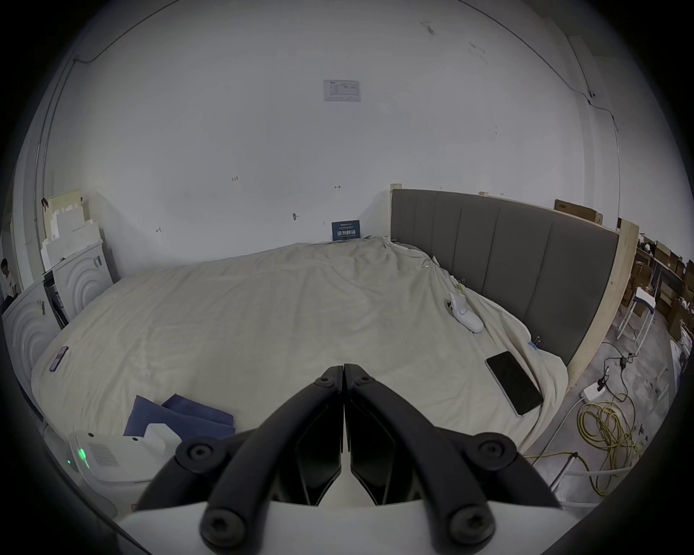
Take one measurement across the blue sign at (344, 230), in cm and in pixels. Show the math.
Physical span ≈ 17.3 cm
Edges: (332, 231), (359, 229)
Span in pixels = √((359 − 332)² + (231 − 229)²) = 27 px
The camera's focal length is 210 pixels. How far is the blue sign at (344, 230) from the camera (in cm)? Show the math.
Depth = focal length × physical span ÷ span in pixels = 210 × 17.3 ÷ 27 = 134.6 cm
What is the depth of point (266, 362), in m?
0.392
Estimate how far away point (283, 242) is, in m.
1.210
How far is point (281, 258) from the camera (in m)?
0.942
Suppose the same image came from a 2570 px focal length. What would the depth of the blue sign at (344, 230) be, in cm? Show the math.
Depth = focal length × physical span ÷ span in pixels = 2570 × 17.3 ÷ 27 = 1646.7 cm
